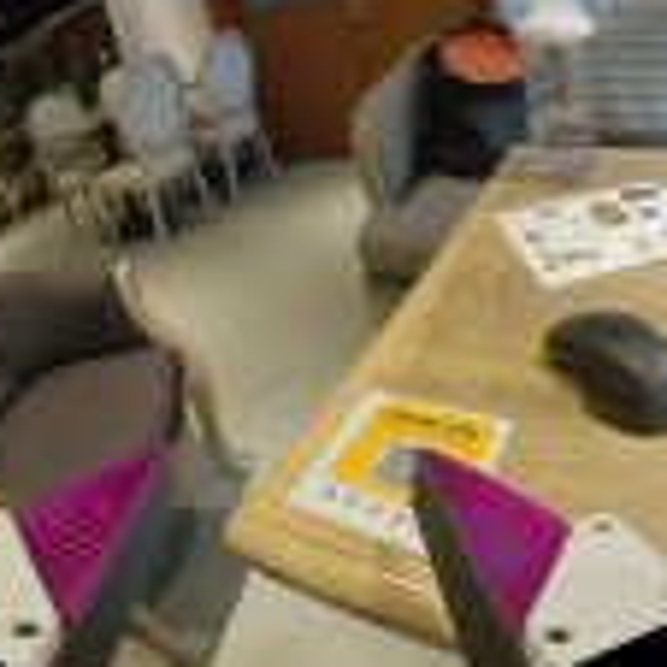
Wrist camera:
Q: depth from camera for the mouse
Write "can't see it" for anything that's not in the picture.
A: 27 cm, roughly.
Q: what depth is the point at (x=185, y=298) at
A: That's 226 cm.
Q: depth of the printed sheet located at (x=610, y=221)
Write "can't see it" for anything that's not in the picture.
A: 47 cm or so.
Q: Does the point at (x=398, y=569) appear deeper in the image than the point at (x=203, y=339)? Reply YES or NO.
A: NO
